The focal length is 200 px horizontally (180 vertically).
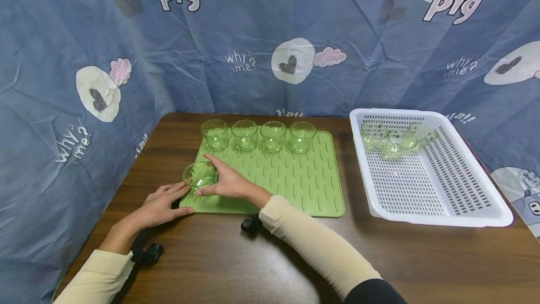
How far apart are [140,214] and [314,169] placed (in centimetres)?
41.7

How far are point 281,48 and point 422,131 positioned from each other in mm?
476

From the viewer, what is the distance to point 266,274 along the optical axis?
1.344ft

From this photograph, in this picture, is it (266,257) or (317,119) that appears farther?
(317,119)

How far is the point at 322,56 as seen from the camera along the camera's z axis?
21.70 inches

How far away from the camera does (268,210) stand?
37.1cm

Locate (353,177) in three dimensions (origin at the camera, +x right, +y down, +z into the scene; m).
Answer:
(0.208, 0.079, 0.552)

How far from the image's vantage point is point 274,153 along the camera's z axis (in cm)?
60.4

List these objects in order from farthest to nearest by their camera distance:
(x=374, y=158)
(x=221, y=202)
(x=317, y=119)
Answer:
(x=317, y=119) > (x=374, y=158) > (x=221, y=202)

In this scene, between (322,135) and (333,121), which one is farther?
(333,121)

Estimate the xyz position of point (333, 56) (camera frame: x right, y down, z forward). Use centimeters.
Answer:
(15.3, -28.6, 55.2)

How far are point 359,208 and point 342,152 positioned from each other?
18.4 centimetres

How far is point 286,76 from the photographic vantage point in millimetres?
560

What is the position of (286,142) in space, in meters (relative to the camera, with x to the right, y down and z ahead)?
(0.029, -0.030, 0.624)

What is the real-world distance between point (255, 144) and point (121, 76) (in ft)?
1.260

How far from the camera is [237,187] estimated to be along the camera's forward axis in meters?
0.417

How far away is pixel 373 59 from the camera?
555 mm

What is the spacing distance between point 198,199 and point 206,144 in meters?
0.197

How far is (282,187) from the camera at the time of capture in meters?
0.532

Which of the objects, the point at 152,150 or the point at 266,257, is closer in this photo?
the point at 266,257

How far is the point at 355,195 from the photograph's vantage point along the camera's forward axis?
0.521 m

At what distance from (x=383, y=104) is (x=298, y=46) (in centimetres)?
36.2

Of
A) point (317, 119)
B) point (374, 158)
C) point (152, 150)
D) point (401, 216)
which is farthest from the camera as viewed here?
point (317, 119)
